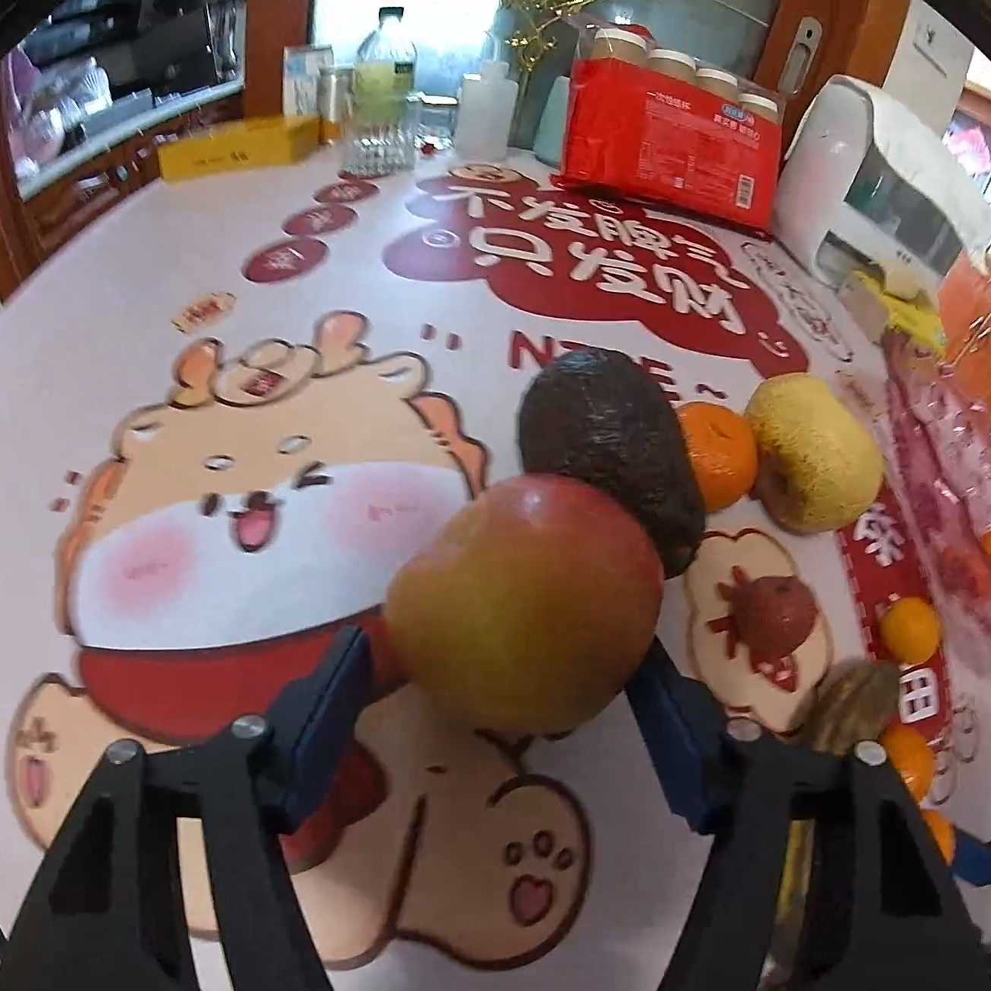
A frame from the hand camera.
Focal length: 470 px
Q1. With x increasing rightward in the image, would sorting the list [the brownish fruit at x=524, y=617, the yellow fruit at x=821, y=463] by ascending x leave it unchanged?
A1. yes

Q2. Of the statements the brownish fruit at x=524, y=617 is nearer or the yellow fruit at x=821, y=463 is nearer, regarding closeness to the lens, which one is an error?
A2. the yellow fruit is nearer

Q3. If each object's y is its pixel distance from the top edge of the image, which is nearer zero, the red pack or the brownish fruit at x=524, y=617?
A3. the red pack

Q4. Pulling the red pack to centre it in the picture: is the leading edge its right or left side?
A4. left

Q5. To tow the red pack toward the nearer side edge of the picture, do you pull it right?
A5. yes

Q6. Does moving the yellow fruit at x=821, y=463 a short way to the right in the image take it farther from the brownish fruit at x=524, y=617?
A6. yes

